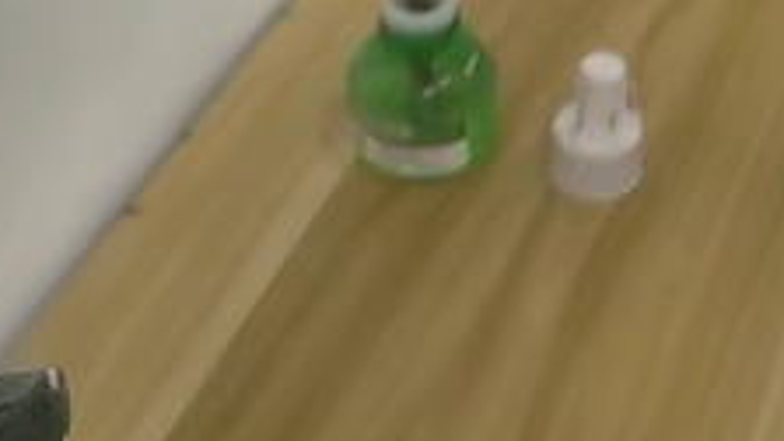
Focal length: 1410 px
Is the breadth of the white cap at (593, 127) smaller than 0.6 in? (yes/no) no
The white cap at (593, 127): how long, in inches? 1.7 in
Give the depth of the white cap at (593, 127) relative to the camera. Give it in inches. 16.0 in
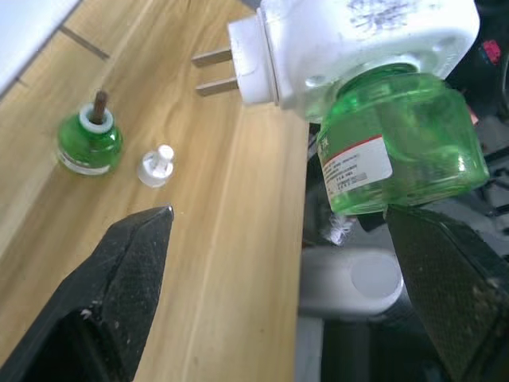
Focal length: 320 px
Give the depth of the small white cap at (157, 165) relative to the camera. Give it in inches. 10.4 in
